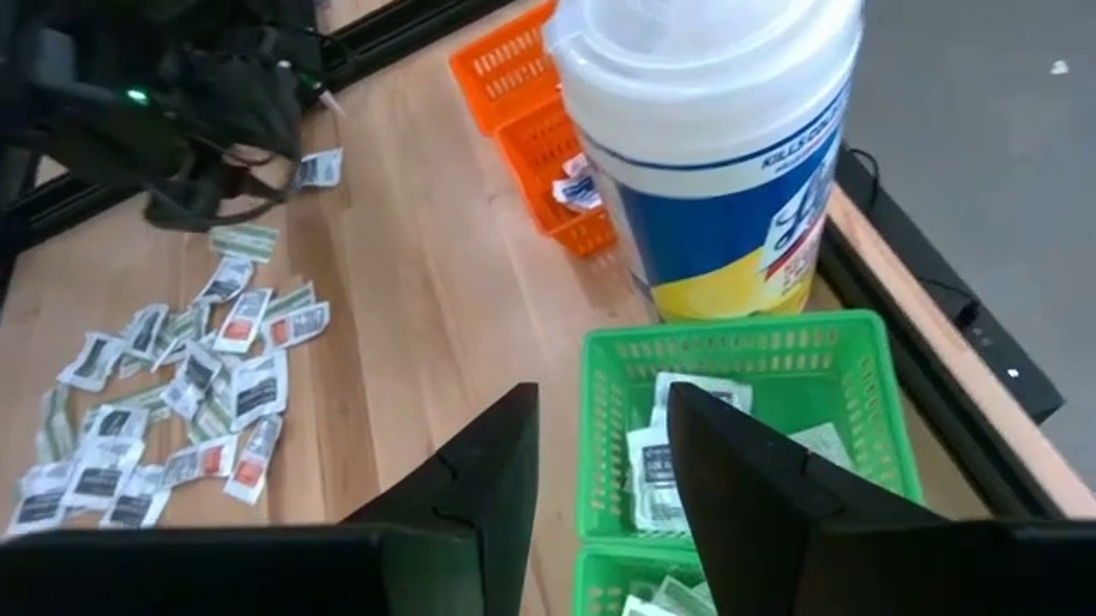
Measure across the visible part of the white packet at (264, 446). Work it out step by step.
Real size: about 6.2 cm
Edge pixels: (238, 497), (280, 417)
Size in the image = sqrt((280 - 238)^2 + (497 - 417)^2) = 90 px
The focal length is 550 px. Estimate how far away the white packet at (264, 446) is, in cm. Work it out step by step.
Distance = focal length * real size / size in the image = 550 * 6.2 / 90 = 37.9 cm
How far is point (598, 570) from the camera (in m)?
0.263
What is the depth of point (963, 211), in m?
1.223
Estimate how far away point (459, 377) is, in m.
0.390
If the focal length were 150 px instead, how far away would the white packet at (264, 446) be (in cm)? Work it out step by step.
Distance = focal length * real size / size in the image = 150 * 6.2 / 90 = 10.3 cm
